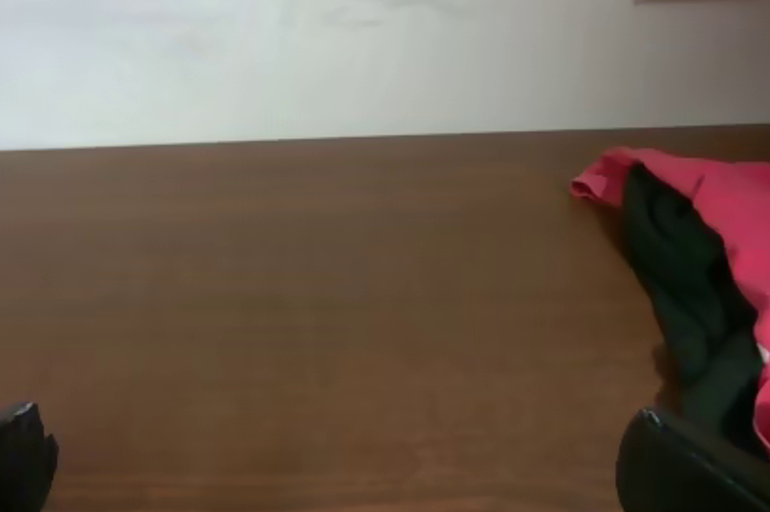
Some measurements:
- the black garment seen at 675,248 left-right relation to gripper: Right.
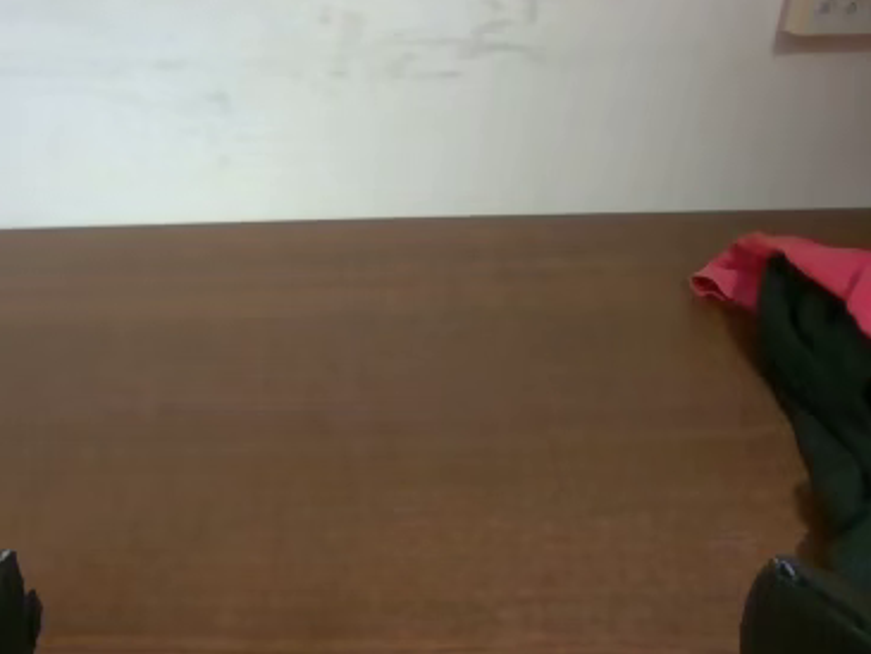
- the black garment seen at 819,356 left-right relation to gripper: Right.
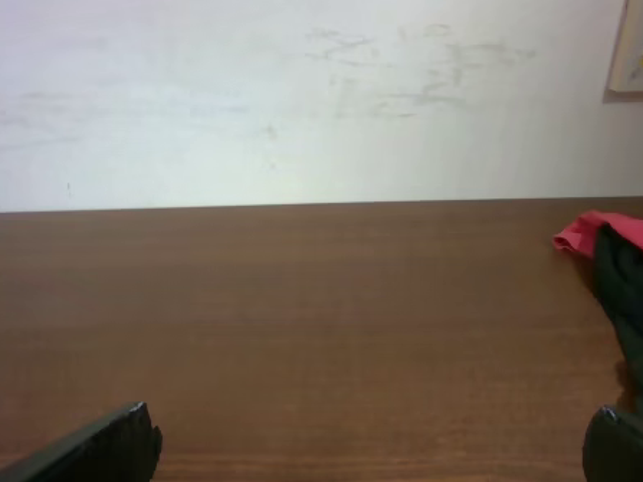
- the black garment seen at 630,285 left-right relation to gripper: Right.
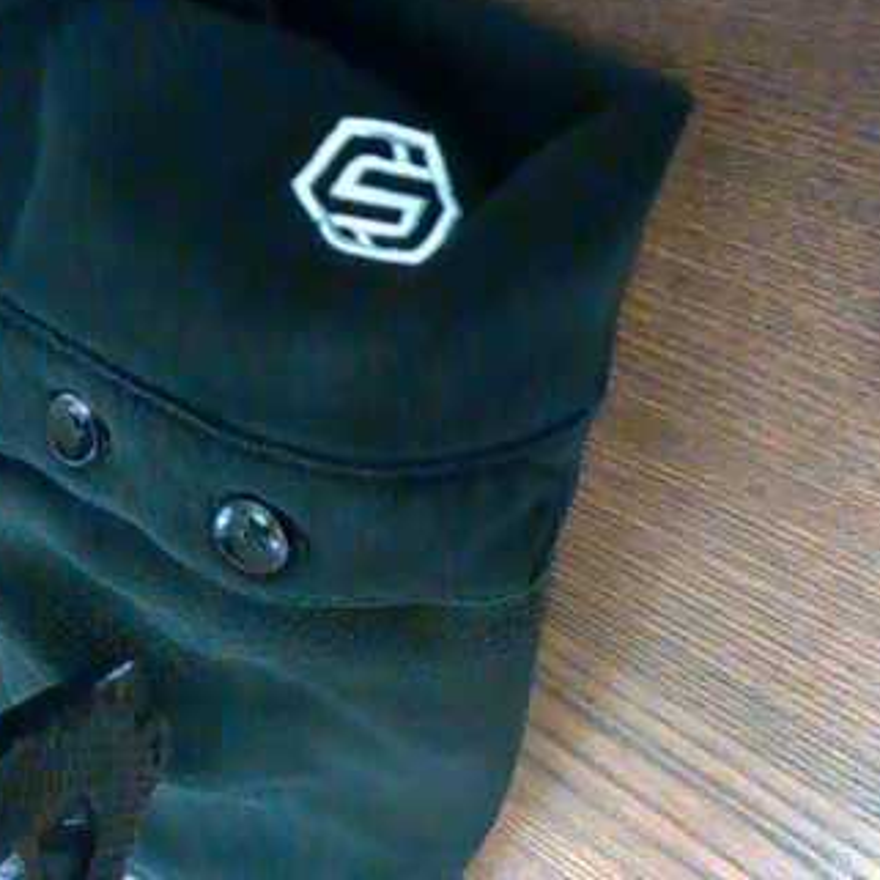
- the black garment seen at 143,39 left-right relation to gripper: Left.
